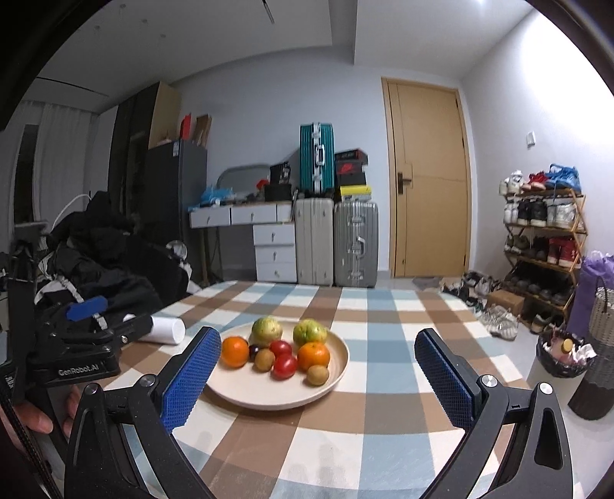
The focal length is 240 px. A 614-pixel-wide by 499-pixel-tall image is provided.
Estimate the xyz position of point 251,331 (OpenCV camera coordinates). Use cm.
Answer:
(-11.3, 11.0, 37.6)

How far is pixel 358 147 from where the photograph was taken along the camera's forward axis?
2016 millimetres

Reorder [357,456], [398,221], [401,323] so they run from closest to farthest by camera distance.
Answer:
[357,456] → [401,323] → [398,221]

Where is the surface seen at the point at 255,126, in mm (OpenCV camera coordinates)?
(-693, -1516, 2193)

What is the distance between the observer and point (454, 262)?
2.35 meters

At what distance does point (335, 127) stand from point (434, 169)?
1.15 metres

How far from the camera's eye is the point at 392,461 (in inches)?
5.92

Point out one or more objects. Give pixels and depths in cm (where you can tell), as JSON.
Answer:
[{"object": "orange", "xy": [235, 351], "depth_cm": 29.0}, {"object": "small dark fruit", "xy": [253, 350], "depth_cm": 31.1}, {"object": "checked tablecloth", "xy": [384, 319], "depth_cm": 45.9}, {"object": "plate", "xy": [330, 378]}]

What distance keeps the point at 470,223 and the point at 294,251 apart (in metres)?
1.94

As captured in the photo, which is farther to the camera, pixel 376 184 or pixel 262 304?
pixel 376 184

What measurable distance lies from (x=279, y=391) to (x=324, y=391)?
68mm

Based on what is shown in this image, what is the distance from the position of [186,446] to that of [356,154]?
2.16 m

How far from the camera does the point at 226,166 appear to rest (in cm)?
229.1

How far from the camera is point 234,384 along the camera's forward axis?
259mm

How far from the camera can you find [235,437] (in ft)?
0.59

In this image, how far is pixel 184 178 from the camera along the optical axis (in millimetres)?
1893

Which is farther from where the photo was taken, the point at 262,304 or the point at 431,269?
the point at 431,269

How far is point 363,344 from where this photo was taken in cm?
36.8
